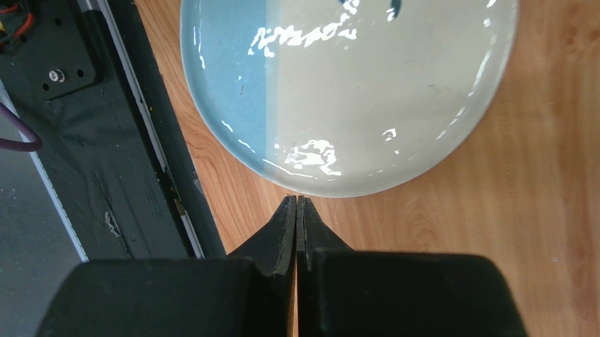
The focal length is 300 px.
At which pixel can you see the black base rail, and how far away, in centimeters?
(106, 140), 26.7 centimeters

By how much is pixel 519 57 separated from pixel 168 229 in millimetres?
299

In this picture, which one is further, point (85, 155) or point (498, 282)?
point (85, 155)

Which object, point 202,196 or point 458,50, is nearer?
point 458,50

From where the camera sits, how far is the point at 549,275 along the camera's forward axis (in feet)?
0.701

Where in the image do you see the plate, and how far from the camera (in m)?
[352, 91], 0.209 m

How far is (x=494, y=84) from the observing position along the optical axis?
0.186 m

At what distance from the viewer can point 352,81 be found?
20.7 centimetres

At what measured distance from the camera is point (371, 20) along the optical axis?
19.3 cm

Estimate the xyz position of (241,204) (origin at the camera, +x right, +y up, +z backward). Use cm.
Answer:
(-4.7, -3.1, -25.6)

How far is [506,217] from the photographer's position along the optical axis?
20.9 centimetres

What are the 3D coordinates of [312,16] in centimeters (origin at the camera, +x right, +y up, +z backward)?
(1.1, 10.0, -20.0)

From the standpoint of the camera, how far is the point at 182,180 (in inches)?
10.75

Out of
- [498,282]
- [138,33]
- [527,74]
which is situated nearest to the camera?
[498,282]

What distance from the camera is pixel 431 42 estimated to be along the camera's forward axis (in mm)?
189

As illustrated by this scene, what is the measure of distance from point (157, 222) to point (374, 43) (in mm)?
239

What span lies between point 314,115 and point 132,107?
0.158 meters

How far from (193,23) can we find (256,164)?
0.112m

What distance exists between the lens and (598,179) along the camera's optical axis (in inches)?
7.48
